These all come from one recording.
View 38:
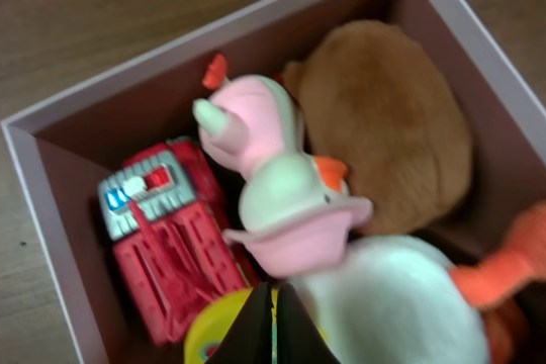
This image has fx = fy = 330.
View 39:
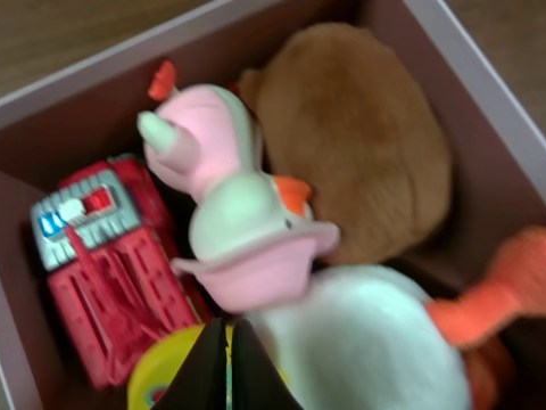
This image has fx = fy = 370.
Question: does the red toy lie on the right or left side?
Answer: left

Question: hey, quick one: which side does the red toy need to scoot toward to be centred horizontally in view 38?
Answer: right

